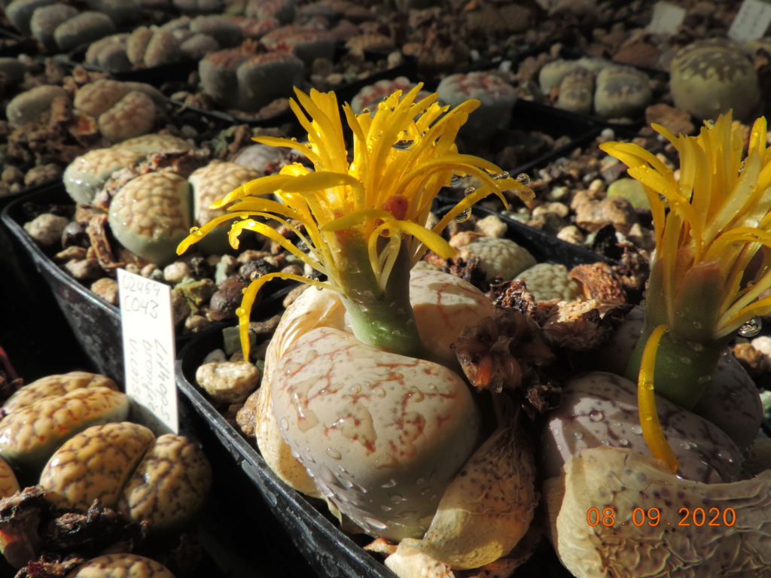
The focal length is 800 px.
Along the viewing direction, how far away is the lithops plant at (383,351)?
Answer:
It's about 10.2 cm away.
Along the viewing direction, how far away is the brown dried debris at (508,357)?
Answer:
It's about 9.8 cm away.
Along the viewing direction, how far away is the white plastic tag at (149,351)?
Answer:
It's about 14.9 cm away.
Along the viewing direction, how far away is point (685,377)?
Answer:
It's about 9.7 cm away.
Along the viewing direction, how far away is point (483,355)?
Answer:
It's about 9.8 cm away.
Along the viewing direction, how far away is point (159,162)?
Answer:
It's about 19.9 cm away.
